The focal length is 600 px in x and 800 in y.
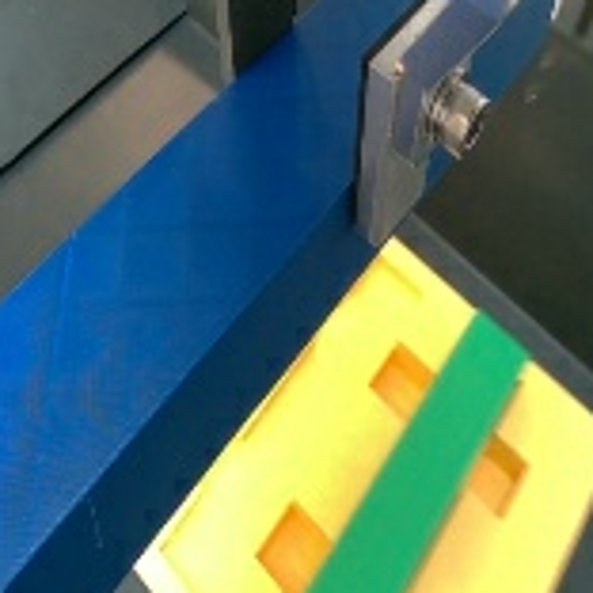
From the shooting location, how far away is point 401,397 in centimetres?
39.4

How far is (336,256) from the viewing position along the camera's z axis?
14.2 centimetres

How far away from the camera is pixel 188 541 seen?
0.339 m

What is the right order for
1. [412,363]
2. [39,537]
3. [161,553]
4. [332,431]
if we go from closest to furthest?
[39,537] → [161,553] → [332,431] → [412,363]

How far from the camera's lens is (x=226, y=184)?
0.135 meters

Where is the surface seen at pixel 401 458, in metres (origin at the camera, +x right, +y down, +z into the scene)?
(0.056, 0.065, 0.323)

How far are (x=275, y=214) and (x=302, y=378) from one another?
0.253 m

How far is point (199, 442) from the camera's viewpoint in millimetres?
128

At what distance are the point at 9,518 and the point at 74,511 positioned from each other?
0.011m

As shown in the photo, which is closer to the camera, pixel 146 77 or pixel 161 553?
pixel 161 553

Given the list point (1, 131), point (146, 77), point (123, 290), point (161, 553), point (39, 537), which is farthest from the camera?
point (146, 77)

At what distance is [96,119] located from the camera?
0.520 metres

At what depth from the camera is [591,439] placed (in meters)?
0.360

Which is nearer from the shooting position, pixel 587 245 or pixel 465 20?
pixel 465 20

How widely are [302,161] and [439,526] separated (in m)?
0.219

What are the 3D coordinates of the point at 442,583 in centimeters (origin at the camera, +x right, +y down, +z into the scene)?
(7.9, 11.6, 32.5)

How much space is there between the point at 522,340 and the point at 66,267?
15.29 inches

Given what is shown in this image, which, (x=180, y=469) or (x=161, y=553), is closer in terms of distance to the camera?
(x=180, y=469)

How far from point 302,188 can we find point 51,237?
0.389m

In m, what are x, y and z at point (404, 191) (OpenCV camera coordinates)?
(0.025, -0.018, 0.135)

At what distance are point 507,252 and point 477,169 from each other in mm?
54

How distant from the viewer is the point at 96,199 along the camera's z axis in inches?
19.08

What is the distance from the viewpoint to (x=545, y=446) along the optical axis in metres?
0.358
